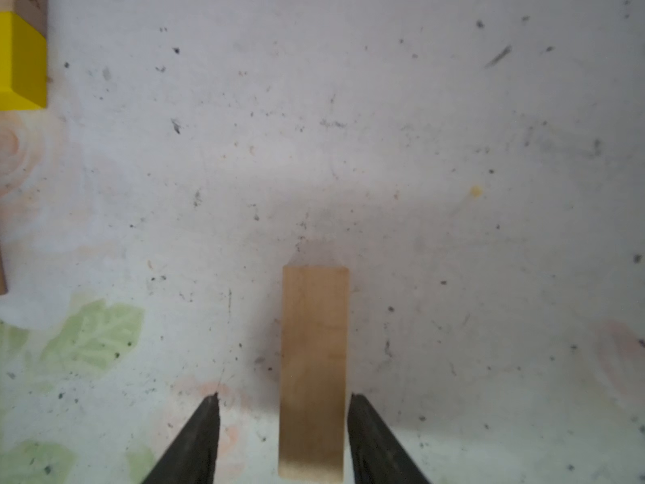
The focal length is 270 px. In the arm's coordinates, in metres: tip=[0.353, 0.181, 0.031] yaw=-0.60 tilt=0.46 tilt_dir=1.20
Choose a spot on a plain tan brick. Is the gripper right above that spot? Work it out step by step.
Plain tan brick: pixel (313, 368)
Going straight down, the gripper lands at: (283, 401)
Offset right in the picture: about 0.011 m
Offset up in the picture: about 0.012 m
Picture right, in the arm's axes = (cos(yaw), sin(yaw)) = (cos(-0.60), sin(-0.60)) = (0.825, -0.565)
Picture up, in the arm's axes = (-sin(yaw), cos(yaw)) = (0.565, 0.825)
Move = offset right * picture right + offset up * picture up = 0.011 * (0.825, -0.565) + 0.012 * (0.565, 0.825) = (0.016, 0.004) m
Goal = tip + move = (0.353, 0.181) + (0.016, 0.004) = (0.369, 0.185) m
Distance to move = sqrt(0.016^2 + 0.004^2) = 0.016 m
Lined up (within 0.02 m)? 0.016 < 0.02, so yes
